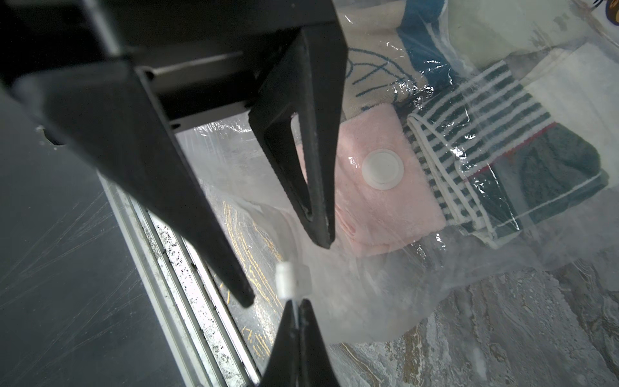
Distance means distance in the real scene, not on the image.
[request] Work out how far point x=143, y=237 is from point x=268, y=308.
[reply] 8.5 inches
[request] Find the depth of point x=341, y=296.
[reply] 11.9 inches
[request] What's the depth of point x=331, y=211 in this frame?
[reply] 3.8 inches
